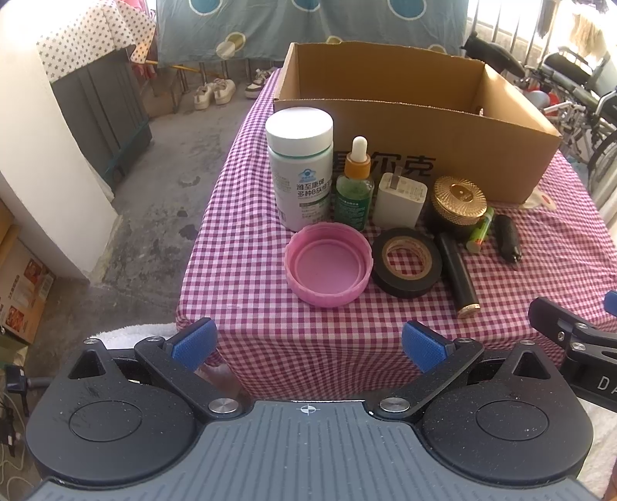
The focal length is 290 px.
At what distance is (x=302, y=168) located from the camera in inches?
7.87

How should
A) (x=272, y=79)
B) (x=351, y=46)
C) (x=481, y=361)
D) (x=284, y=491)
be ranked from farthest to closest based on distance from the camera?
(x=272, y=79), (x=351, y=46), (x=481, y=361), (x=284, y=491)

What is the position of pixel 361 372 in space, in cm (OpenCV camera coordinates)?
(4.6, 10.5, 24.0)

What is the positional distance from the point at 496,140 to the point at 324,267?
200 millimetres

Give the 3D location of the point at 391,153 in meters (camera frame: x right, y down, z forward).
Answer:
(0.074, -0.091, 0.244)

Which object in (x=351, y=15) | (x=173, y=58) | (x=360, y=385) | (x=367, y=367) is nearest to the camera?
(x=367, y=367)

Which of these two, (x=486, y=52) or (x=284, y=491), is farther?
(x=486, y=52)

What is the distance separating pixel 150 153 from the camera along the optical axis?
109.7 cm

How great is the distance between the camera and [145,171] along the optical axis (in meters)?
1.023

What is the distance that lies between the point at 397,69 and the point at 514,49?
1.601 m

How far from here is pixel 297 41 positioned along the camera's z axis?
3.970 ft

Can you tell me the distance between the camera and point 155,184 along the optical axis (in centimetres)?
97.7

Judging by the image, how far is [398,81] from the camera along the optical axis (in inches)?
13.90

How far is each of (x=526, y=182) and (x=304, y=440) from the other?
1.104 ft

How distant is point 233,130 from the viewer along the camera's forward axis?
116.4 cm

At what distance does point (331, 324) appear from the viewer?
213 mm

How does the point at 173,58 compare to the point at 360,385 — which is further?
the point at 173,58

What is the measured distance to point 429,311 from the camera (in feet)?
0.707

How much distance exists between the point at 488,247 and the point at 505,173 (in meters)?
0.084

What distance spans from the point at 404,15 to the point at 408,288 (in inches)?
60.08

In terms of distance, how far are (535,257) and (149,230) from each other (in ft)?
3.225

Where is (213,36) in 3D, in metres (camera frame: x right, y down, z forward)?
(-0.512, -1.161, 1.157)

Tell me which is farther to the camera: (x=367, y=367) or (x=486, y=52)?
(x=486, y=52)
